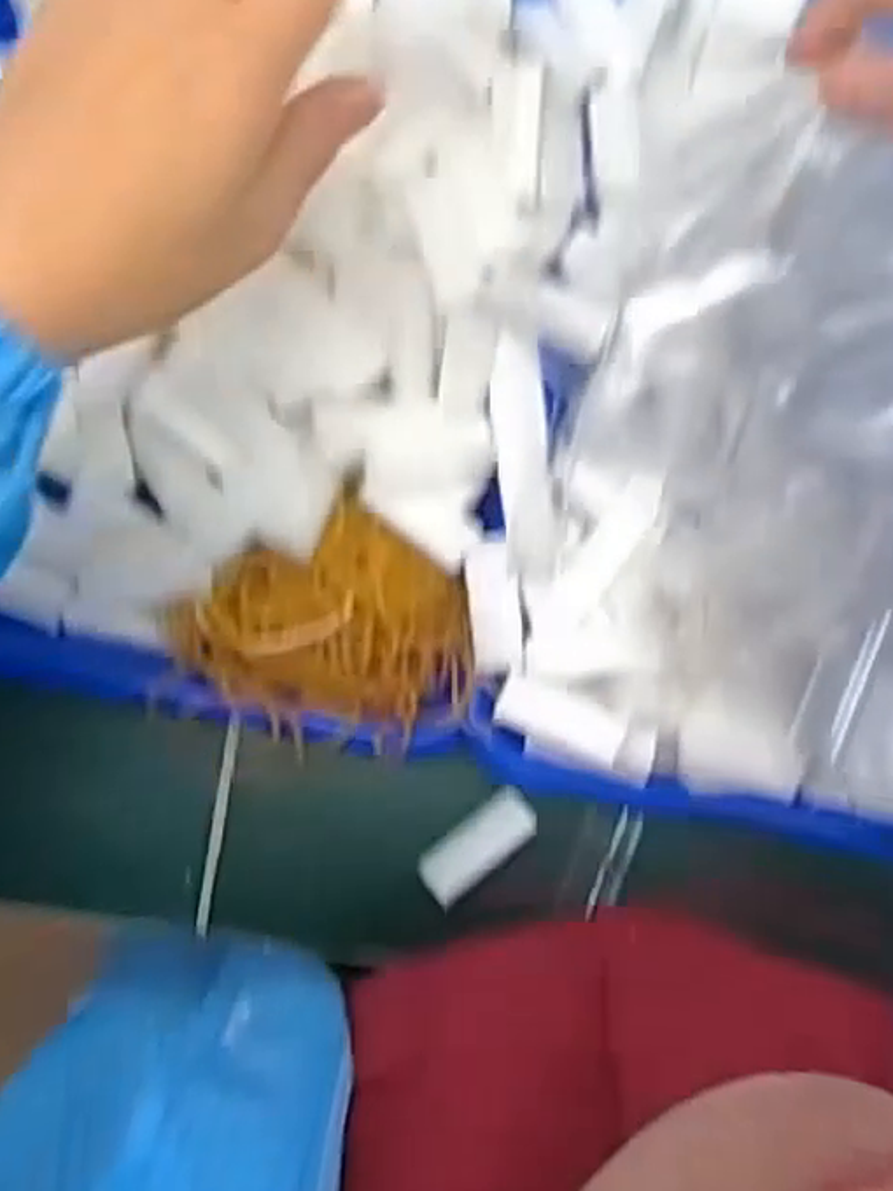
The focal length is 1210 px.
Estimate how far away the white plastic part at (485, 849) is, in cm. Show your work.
Edges: (427, 890), (529, 804)
Real size ≈ 5.0 cm
Size in the image = √((529 − 427)² + (890 − 804)²) = 133 px
Distance = focal length × real size ÷ size in the image = 1210 × 5.0 ÷ 133 = 45.5 cm
